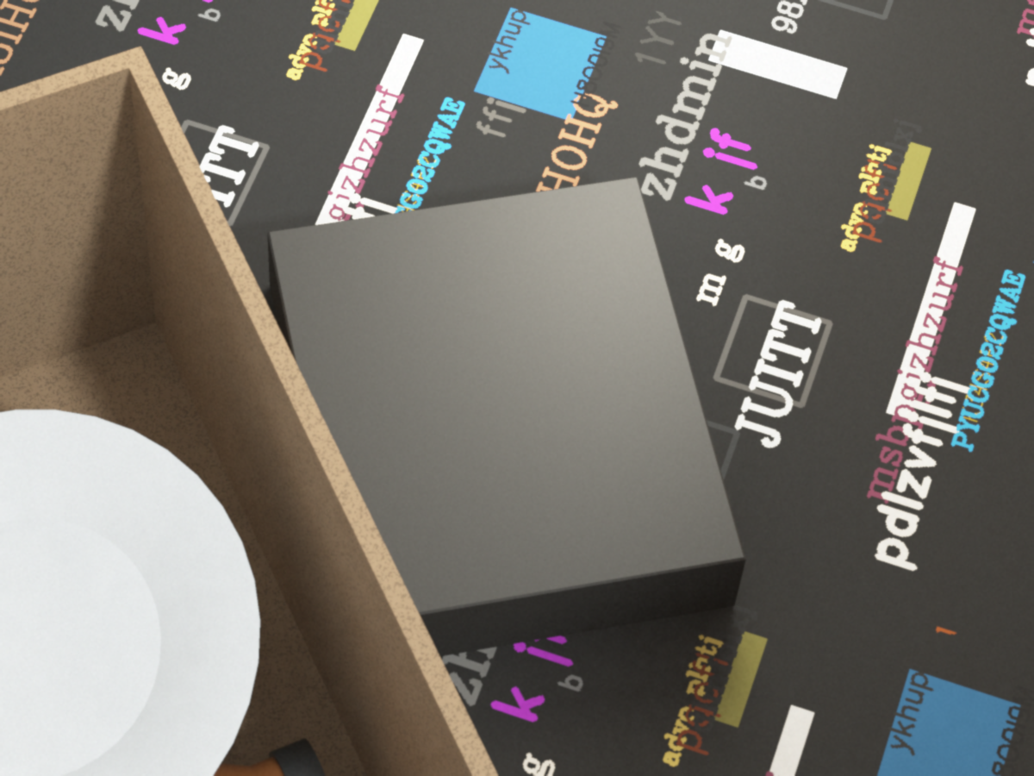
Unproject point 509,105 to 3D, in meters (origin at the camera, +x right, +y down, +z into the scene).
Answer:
(-0.003, -0.118, 1.245)

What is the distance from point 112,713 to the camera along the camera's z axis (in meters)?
1.00

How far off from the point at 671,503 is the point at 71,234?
9.63 inches

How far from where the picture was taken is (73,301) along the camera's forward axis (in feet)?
3.74

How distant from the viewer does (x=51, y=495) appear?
1025 millimetres

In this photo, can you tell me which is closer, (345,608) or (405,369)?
(345,608)

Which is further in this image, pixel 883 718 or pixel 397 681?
pixel 883 718

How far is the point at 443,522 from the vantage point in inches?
43.16

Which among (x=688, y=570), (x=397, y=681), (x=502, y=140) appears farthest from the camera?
(x=502, y=140)

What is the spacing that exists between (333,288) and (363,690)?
18.6 centimetres

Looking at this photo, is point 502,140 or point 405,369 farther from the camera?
point 502,140

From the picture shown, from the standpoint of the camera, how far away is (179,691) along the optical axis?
100.0 cm

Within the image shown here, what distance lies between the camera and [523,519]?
3.605ft

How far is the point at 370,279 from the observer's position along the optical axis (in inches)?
45.26

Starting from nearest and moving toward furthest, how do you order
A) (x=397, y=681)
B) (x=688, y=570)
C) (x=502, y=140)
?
(x=397, y=681) < (x=688, y=570) < (x=502, y=140)

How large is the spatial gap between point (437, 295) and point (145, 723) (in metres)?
0.23

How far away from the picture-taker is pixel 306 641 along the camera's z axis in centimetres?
110.6

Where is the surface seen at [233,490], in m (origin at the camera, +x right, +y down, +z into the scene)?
(-0.109, 0.039, 1.141)

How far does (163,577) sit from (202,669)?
37 millimetres

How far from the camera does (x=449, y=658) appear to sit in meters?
1.11

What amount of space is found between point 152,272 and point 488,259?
0.13 metres

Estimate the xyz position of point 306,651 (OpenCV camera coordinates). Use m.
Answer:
(-0.079, 0.098, 1.107)

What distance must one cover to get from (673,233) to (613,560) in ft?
0.59
